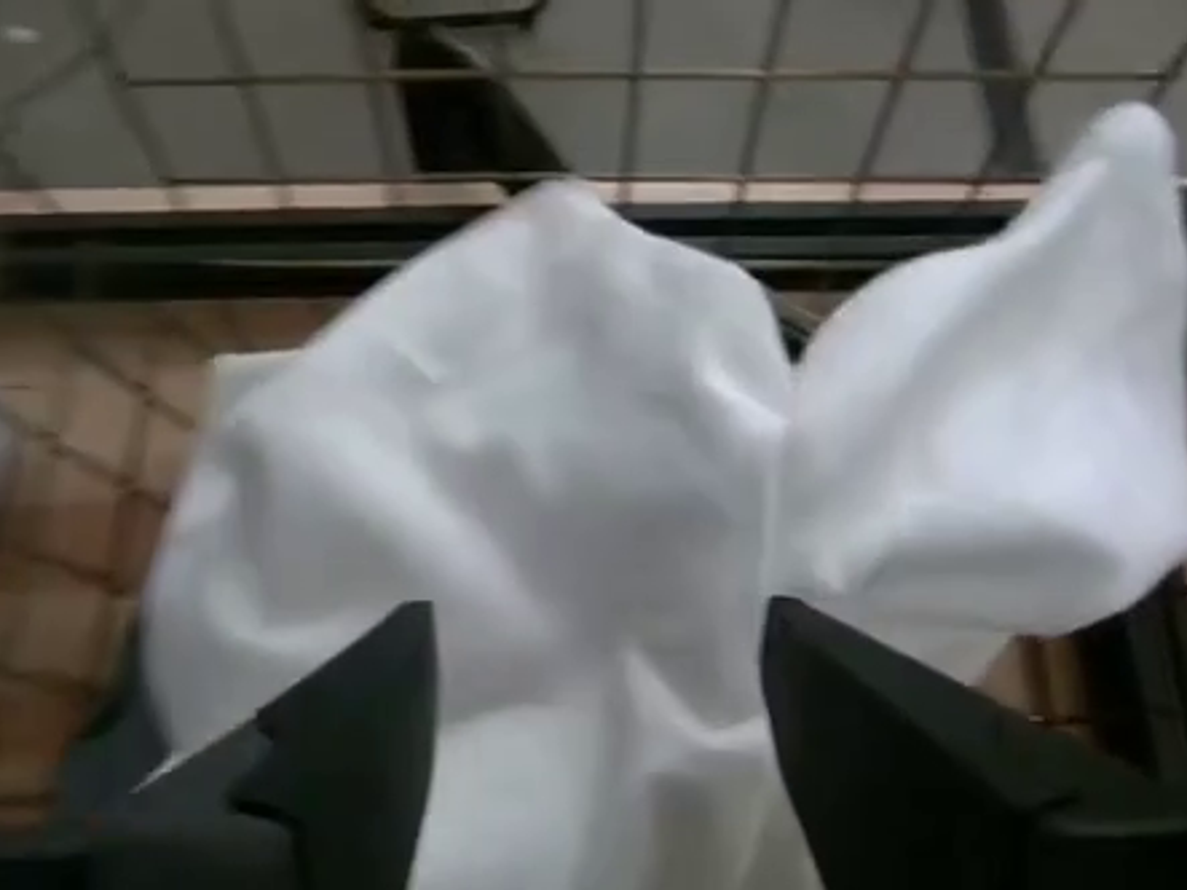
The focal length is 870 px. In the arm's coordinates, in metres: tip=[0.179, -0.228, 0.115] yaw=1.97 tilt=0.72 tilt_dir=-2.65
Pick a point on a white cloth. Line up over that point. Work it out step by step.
White cloth: pixel (649, 510)
Where the gripper would land: (610, 680)
Offset right in the image ≈ 0.007 m
Offset up in the image ≈ 0.025 m
Image right, in the arm's axes = (cos(yaw), sin(yaw)) = (cos(1.97), sin(1.97)) = (-0.389, 0.921)
Image up, in the arm's axes = (-sin(yaw), cos(yaw)) = (-0.921, -0.389)
Move = offset right × image right + offset up × image up = 0.007 × (-0.389, 0.921) + 0.025 × (-0.921, -0.389) = (-0.026, -0.003) m
Goal = tip + move = (0.179, -0.228) + (-0.026, -0.003) = (0.153, -0.231) m
Length of the move = √((-0.026)² + (-0.003)²) = 0.026 m
Lined up before moving (within 0.02 m)? 0.026 ≥ 0.02, so no
